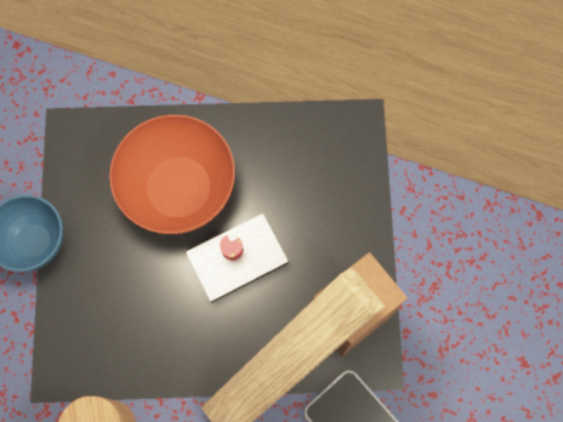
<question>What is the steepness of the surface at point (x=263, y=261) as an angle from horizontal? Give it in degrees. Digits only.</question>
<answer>0</answer>
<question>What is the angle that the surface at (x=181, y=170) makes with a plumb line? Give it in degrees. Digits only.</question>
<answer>90</answer>
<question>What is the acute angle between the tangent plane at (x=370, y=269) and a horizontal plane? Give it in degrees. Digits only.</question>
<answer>0</answer>
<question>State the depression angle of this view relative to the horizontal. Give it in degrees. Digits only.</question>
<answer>75</answer>
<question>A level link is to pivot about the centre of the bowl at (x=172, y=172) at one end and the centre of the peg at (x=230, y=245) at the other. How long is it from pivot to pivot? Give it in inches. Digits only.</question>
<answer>3.9</answer>
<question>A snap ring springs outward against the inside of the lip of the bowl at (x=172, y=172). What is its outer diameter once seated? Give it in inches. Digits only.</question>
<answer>5.2</answer>
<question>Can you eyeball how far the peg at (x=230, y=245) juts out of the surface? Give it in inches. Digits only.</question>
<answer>0.9</answer>
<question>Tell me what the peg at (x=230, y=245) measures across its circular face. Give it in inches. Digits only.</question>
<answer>1.0</answer>
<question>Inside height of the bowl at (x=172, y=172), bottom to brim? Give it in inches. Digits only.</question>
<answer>2.0</answer>
